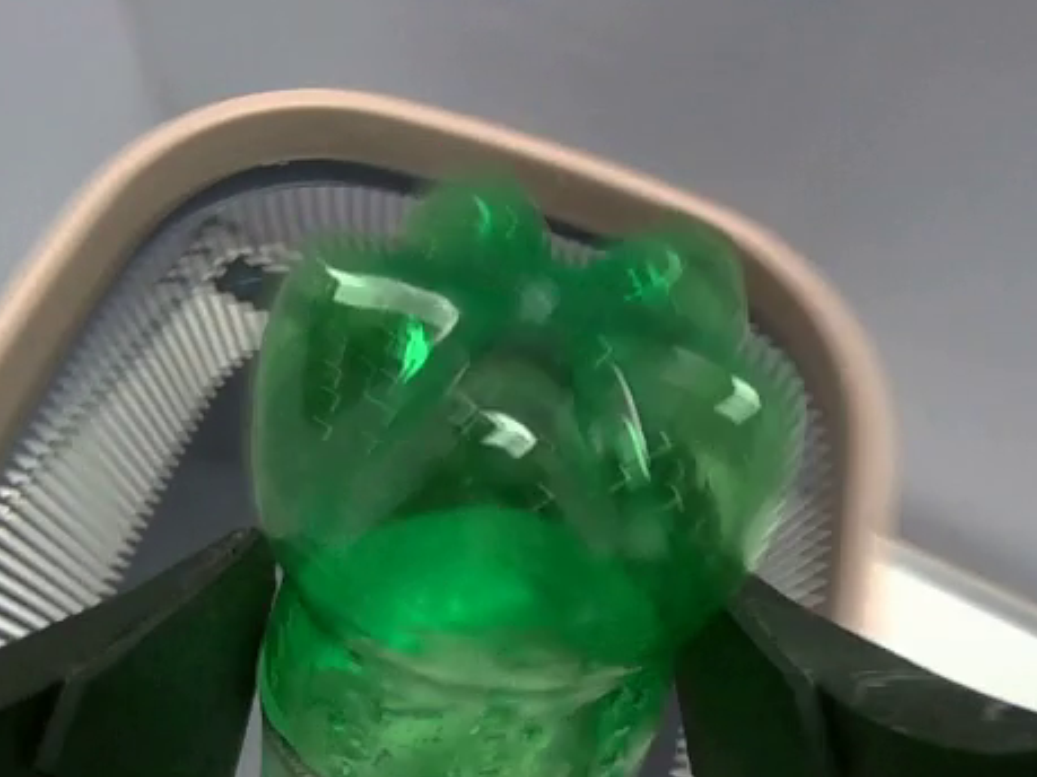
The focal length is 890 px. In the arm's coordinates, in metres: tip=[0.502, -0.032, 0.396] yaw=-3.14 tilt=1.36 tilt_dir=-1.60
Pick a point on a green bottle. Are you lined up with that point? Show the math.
Green bottle: pixel (457, 633)
Spot straight below the gripper: (466, 548)
Gap right in the image ≈ -0.004 m
Gap up in the image ≈ -0.022 m
Image right, in the arm's axes = (cos(yaw), sin(yaw)) = (cos(-3.14), sin(-3.14)) = (-1.000, -0.002)
Image up, in the arm's axes = (-sin(yaw), cos(yaw)) = (0.002, -1.000)
Move = gap right × image right + gap up × image up = -0.004 × (-1.000, -0.002) + (-0.022) × (0.002, -1.000) = (0.004, 0.022) m
Target = tip + move = (0.502, -0.032) + (0.004, 0.022) = (0.506, -0.010) m
Length of the move = √(0.004² + 0.022²) = 0.022 m
Lined up (within 0.02 m)? 0.022 ≥ 0.02, so no
